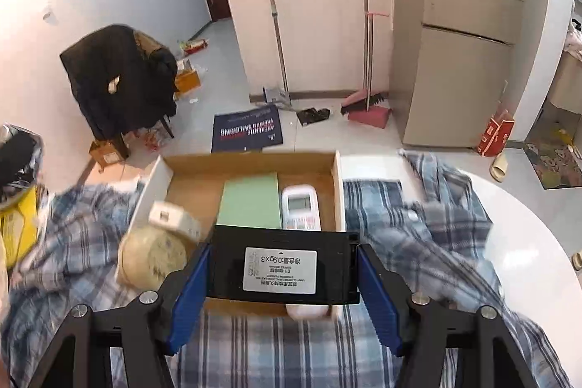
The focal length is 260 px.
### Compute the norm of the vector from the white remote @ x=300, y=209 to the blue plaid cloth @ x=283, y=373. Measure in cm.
17.4 cm

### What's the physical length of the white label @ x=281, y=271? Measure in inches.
1.2 in

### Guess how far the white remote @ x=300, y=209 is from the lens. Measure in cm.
27.7 cm

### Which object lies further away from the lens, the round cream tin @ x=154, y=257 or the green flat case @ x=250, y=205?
The green flat case

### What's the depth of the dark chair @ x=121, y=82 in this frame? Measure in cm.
107.7 cm

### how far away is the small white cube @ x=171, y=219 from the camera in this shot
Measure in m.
0.237 m

